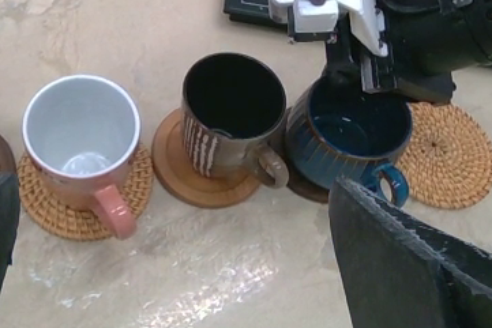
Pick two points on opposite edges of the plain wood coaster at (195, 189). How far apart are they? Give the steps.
Real size ~ 8.1 cm
Opposite edges: (155, 133), (234, 205)
Apparent size = sqrt((234 - 155)**2 + (205 - 133)**2) = 107 px
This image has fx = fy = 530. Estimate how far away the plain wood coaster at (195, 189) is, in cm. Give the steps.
Distance = focal length * real size / apparent size = 530 * 8.1 / 107 = 40.1 cm
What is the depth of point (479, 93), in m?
0.488
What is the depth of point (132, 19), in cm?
48.0
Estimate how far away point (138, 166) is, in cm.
40.0
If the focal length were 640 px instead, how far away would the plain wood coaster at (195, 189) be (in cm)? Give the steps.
Distance = focal length * real size / apparent size = 640 * 8.1 / 107 = 48.4 cm
